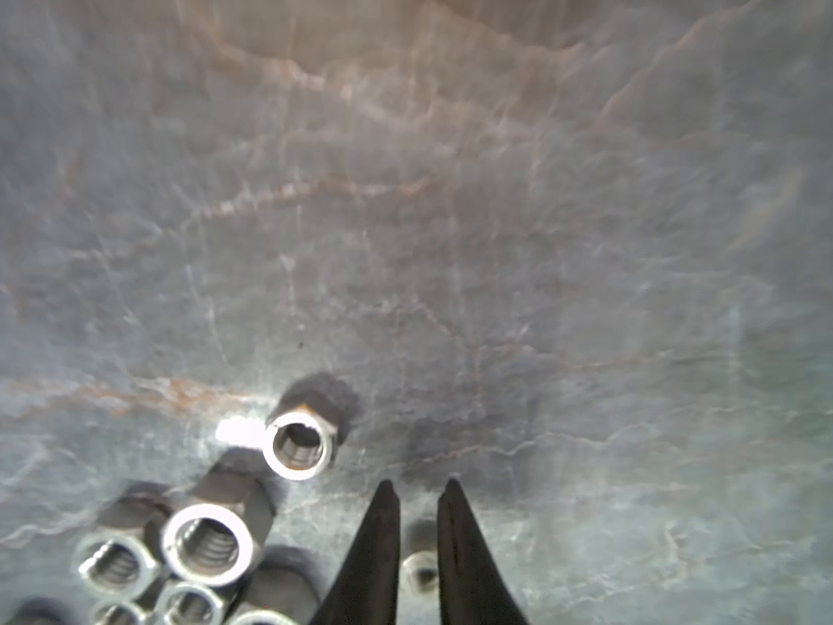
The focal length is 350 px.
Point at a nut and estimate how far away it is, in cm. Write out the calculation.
Location: (300, 435)
Edge pixels: (269, 423), (329, 465)
Apparent span = sqrt((329 - 269)^2 + (465 - 423)^2) = 73 px
Physical span ≈ 2.0 cm
Distance = focal length * physical span / apparent span = 350 * 2.0 / 73 = 9.6 cm
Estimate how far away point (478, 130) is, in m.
0.085
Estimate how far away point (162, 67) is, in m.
0.080
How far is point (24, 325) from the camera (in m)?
0.089
